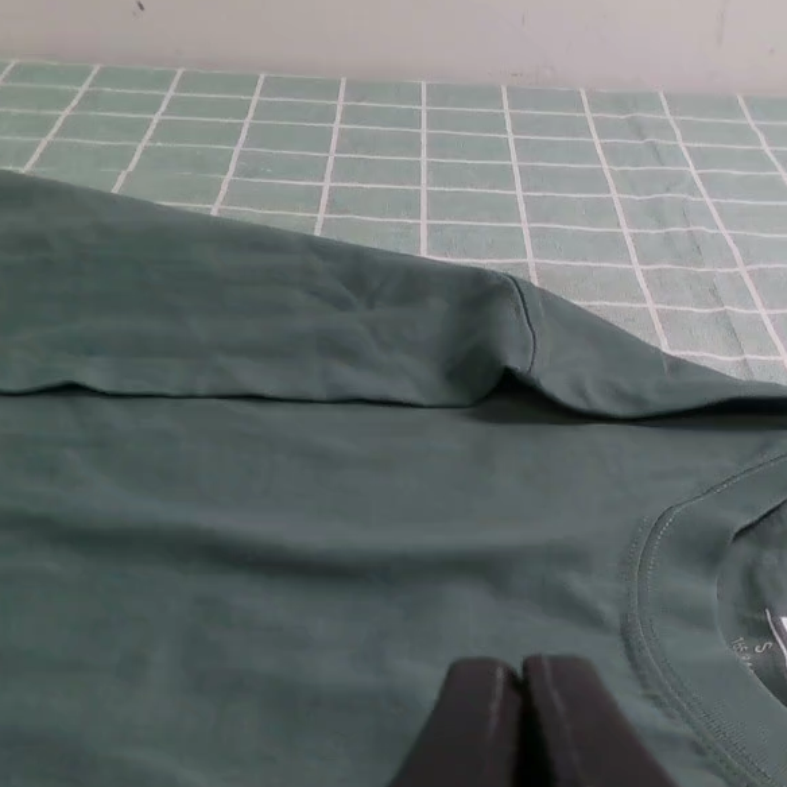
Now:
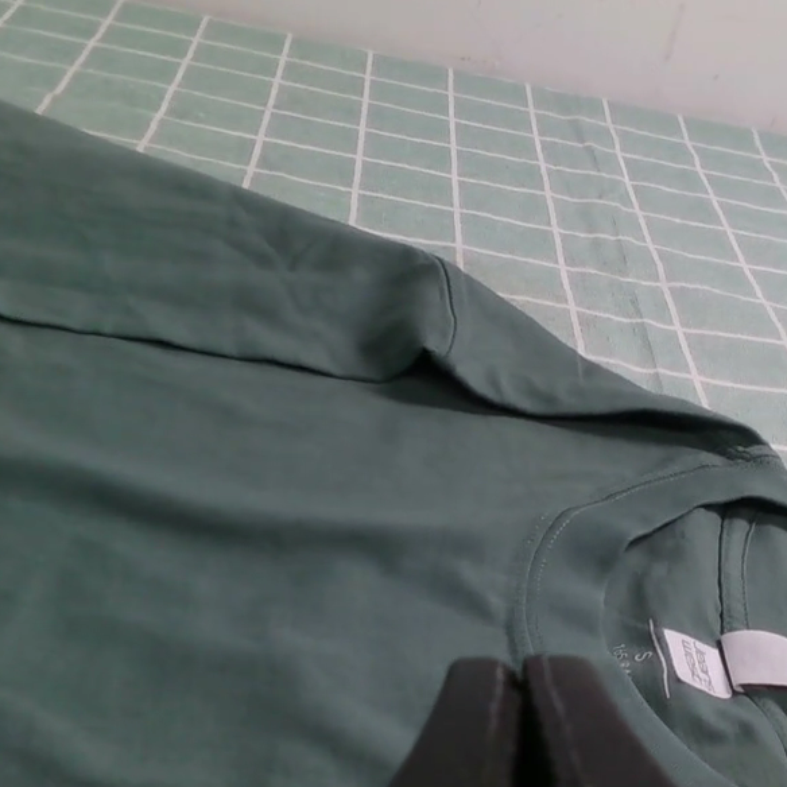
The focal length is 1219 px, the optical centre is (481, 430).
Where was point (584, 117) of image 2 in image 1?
[642, 114]
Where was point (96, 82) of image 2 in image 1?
[166, 154]
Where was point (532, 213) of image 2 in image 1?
[601, 217]
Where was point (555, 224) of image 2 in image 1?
[625, 224]
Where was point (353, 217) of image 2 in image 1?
[424, 248]
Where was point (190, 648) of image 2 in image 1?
[315, 690]
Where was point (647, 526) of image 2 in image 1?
[752, 515]
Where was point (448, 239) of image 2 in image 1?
[519, 255]
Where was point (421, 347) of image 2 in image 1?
[503, 366]
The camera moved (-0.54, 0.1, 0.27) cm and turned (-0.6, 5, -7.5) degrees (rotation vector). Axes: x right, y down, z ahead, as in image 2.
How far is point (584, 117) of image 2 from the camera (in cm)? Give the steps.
In image 1: (642, 114)
Lens distortion: small
Without the rotation = (642, 114) rotated by (0.6, -5, 7.5) degrees = (576, 120)
Parallax in x = 576 - 584 = -8 px, too small to triangulate
Depth ≈ 72.2 cm
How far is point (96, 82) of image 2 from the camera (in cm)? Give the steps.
In image 1: (166, 154)
Lens distortion: small
Without the rotation = (166, 154) rotated by (0.6, -5, 7.5) degrees = (90, 86)
Parallax in x = 90 - 96 = -6 px, too small to triangulate
Depth ≈ 59.9 cm
